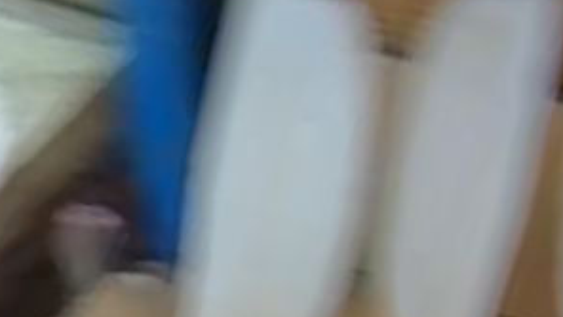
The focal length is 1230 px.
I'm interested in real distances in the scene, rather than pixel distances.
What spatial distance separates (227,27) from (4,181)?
15.2 centimetres

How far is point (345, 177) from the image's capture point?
0.579 metres

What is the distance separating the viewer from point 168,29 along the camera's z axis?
1.917 ft

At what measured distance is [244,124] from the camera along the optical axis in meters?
0.578

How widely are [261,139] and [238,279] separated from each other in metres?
0.067

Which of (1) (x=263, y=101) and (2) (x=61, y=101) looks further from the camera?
(2) (x=61, y=101)

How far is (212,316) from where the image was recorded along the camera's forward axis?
22.84 inches

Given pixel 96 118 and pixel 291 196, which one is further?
pixel 96 118

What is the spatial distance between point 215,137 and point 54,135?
0.129 metres

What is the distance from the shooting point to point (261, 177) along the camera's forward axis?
0.579 metres

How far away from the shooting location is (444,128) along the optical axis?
1.847 ft

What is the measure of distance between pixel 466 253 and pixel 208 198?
12.4 cm

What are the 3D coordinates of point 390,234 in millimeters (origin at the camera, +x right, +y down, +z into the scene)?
(52, 36, 581)

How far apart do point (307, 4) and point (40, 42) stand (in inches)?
9.87

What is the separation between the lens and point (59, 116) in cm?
68.7

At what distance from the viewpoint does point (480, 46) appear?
55.0cm

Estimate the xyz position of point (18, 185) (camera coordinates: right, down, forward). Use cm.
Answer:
(-13.7, 1.4, 64.8)

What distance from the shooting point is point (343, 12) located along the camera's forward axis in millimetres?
576

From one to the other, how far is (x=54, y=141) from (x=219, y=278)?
0.144 m

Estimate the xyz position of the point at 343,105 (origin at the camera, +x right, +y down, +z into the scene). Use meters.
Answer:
(0.029, -0.025, 0.576)
